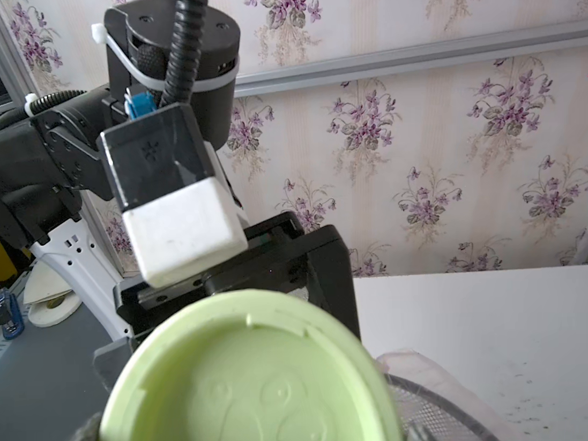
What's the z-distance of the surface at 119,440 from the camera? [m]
~0.075m.
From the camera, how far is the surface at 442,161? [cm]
~68.4cm.
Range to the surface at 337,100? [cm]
~62.8cm.
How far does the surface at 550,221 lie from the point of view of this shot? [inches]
~29.4in.
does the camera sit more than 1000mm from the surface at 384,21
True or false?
False.
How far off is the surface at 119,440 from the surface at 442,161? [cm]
~69.4cm.
